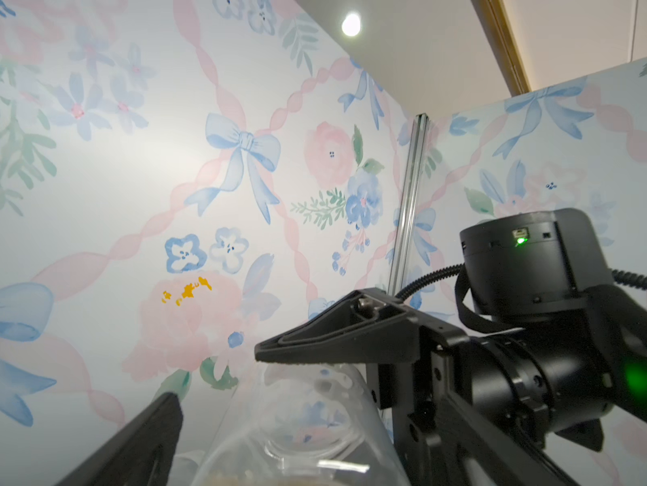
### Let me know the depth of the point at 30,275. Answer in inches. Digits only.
11.4

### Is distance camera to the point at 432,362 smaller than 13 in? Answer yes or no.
yes

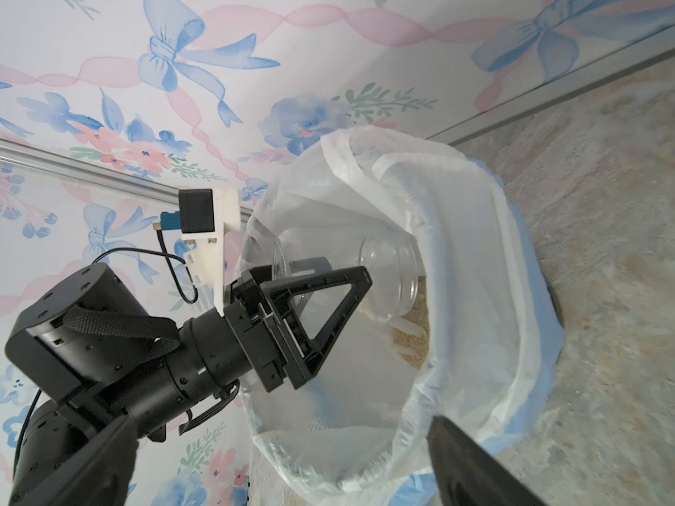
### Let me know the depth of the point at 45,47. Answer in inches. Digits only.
12.9

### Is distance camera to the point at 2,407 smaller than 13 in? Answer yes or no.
no

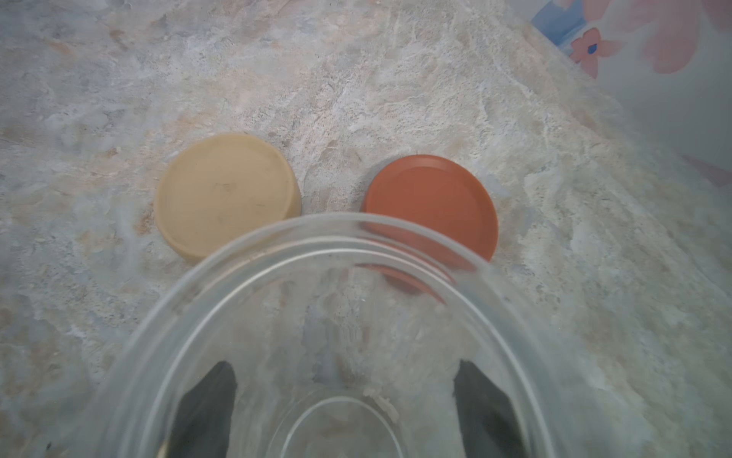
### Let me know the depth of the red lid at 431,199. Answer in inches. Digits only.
6.5

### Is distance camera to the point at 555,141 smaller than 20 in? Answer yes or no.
yes

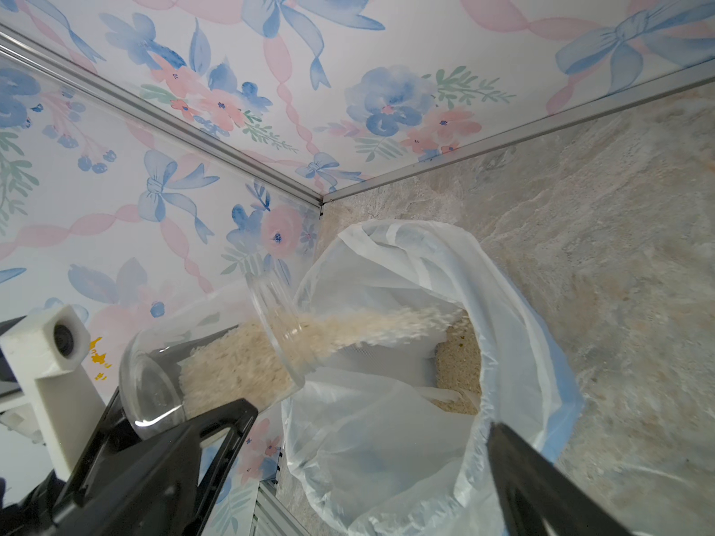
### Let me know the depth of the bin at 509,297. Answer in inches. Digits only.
8.9

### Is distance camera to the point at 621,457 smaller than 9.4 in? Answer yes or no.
no

